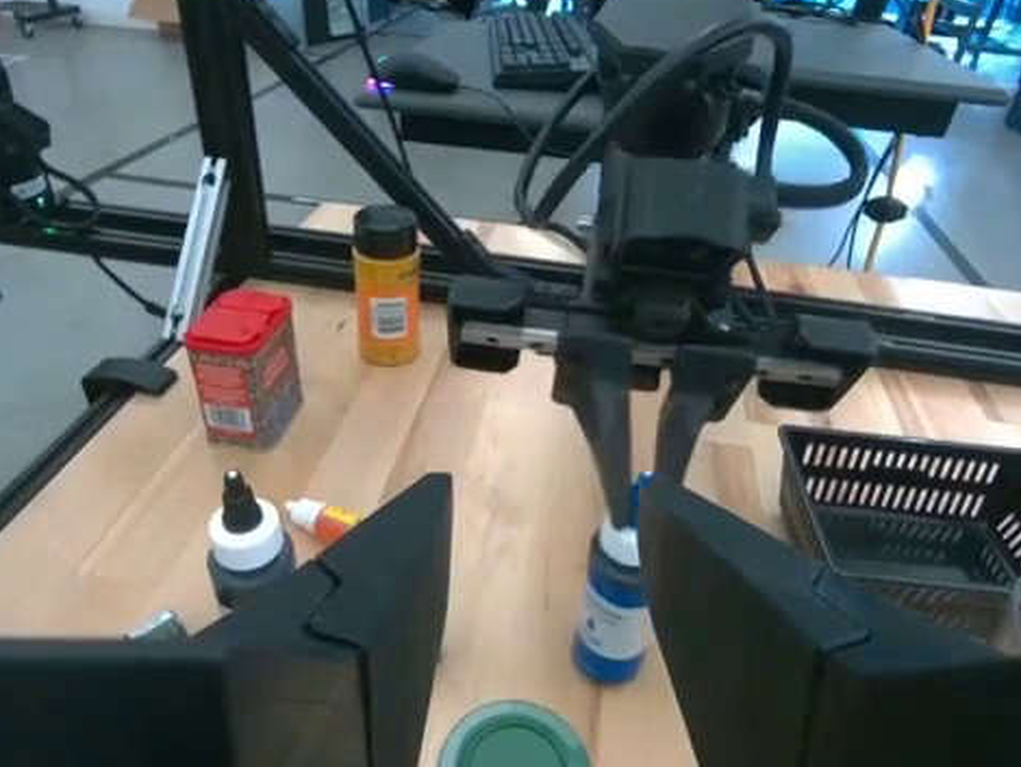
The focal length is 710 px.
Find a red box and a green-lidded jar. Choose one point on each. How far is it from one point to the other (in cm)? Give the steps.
Red box: at (242, 342), depth: about 40.8 cm
Green-lidded jar: at (511, 733), depth: about 20.5 cm
Gap across the image: about 19.6 cm
Depth gap = 40.8 - 20.5 = 20.3 cm
Distance = sqrt(gap across the image^2 + depth gap^2) = sqrt(19.6^2 + 20.3^2) = 28.2 cm
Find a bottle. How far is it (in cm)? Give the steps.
Pixel: (250, 559)
Edge pixels: (212, 549), (276, 517)
Span in the image = sqrt((276 - 212)^2 + (549 - 517)^2) = 72 px
Actual span: about 2.6 cm
Distance from the camera = focal length * actual span / span in the image = 710 * 2.6 / 72 = 25.6 cm
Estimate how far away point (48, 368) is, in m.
1.92
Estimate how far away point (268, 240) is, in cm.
62.5
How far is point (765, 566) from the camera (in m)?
0.07
